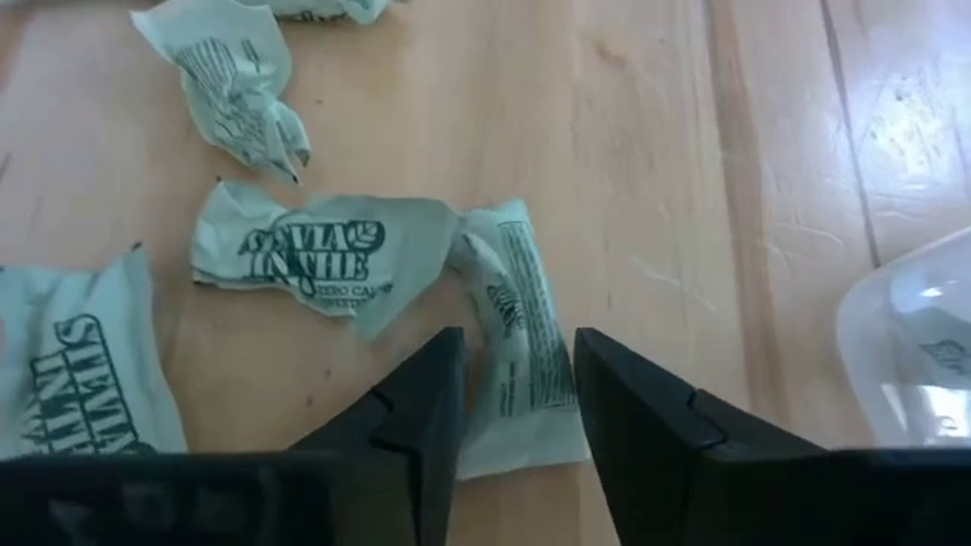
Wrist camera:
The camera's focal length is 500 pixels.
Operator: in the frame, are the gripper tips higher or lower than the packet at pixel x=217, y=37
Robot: lower
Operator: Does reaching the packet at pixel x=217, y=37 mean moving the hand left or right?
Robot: left
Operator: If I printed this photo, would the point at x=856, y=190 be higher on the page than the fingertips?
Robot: yes
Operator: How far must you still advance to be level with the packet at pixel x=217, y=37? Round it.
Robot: 1 in
